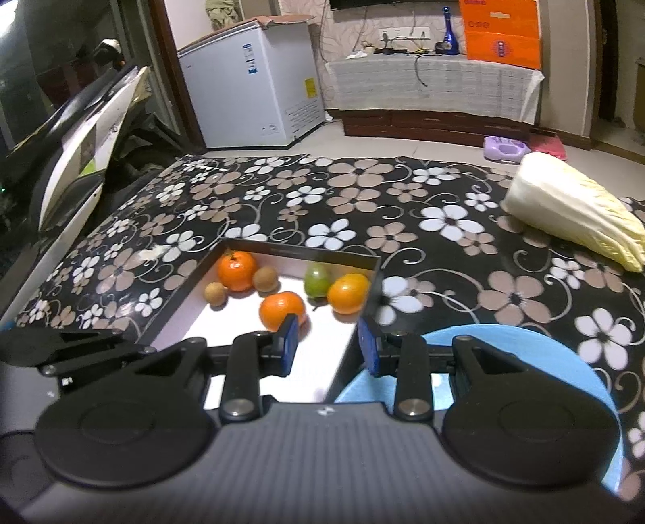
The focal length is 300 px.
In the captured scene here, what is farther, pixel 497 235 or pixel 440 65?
pixel 440 65

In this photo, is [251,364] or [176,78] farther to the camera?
[176,78]

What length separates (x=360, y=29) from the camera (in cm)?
167.2

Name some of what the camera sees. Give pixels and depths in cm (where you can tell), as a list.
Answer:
- green pear (317, 278): 26.6 cm
- blue plate (524, 355)
- large napa cabbage (572, 217): 23.8 cm
- white chest freezer (253, 96): 169.3 cm

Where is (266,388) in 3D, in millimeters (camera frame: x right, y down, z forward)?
(-48, 111, 215)

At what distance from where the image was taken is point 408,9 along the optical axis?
142.7cm

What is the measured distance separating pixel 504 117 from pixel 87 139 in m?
1.928

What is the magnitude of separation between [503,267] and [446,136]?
1.528 metres

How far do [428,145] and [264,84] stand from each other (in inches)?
41.13

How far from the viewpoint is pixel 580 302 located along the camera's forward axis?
0.210m

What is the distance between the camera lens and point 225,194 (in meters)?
0.497

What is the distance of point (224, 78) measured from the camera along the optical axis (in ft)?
5.503

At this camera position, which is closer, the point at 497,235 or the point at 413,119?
the point at 497,235

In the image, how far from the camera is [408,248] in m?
0.313

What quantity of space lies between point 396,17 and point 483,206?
6.212ft

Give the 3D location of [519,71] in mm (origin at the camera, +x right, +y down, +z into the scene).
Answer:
(967, -889, 1079)

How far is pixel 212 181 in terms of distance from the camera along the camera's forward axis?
1.820 ft

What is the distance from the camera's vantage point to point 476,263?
279mm
